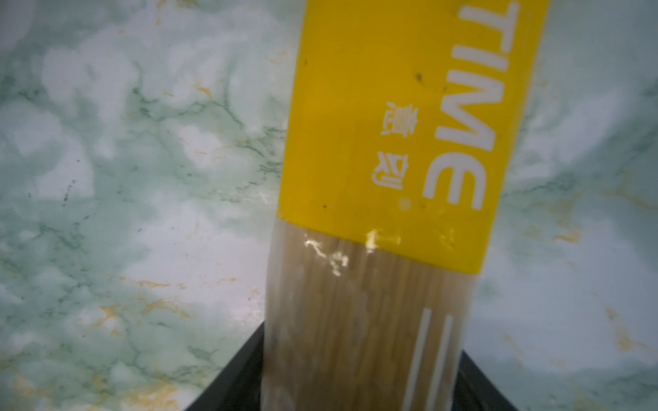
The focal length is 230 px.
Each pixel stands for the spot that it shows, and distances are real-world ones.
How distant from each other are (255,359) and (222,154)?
0.08m

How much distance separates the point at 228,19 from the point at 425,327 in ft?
0.46

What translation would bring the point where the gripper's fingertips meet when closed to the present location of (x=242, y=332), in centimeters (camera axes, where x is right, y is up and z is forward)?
(-4.9, -0.9, 1.5)

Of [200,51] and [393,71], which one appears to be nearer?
[393,71]

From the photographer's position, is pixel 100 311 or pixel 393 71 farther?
pixel 100 311

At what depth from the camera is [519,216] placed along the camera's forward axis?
9.2cm

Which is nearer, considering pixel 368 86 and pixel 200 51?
pixel 368 86

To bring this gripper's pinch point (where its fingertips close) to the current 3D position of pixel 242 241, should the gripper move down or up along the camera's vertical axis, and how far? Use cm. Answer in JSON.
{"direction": "up", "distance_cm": 3.2}

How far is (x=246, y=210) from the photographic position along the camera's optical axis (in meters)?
0.11

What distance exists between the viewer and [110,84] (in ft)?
0.38

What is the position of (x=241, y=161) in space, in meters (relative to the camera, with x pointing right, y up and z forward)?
(-0.049, 0.017, 0.107)

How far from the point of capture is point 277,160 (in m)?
0.10

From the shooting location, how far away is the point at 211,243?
11.0cm

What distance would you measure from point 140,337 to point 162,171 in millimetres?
80

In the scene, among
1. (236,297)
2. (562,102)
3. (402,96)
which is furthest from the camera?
(236,297)

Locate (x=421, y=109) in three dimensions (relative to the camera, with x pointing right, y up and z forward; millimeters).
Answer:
(20, 23, 63)

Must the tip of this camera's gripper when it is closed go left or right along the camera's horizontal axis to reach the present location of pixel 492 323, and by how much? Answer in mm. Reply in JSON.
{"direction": "right", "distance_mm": 60}

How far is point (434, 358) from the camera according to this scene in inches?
2.56

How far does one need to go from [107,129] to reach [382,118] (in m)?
0.14

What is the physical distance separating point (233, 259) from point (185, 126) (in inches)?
2.51

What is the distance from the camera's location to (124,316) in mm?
118

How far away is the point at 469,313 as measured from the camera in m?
0.10

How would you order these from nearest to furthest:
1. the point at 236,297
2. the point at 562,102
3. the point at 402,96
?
the point at 402,96 < the point at 562,102 < the point at 236,297

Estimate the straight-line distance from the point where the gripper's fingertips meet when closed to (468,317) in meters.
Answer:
0.05

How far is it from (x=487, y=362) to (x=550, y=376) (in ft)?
0.08

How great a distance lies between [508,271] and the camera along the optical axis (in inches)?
3.67

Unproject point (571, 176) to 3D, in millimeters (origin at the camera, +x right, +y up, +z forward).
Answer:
(86, 8, 89)
